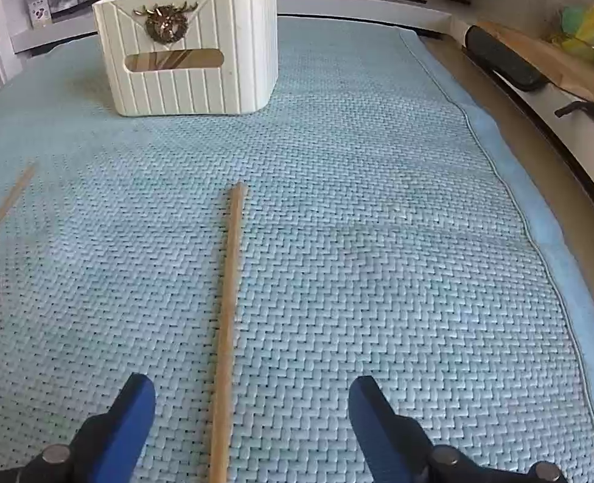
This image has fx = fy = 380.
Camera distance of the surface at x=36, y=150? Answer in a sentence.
Its depth is about 30.4cm.
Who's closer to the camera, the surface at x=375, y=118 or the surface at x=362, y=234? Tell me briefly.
Looks like the surface at x=362, y=234.
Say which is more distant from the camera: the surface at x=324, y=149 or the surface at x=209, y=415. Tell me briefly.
The surface at x=324, y=149.
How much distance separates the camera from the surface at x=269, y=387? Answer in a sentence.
The camera is 15.5cm from the surface at x=269, y=387.
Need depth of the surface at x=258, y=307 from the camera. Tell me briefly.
Looks like 18.5cm.
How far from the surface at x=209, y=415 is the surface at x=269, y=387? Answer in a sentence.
I'd say 2.9cm.
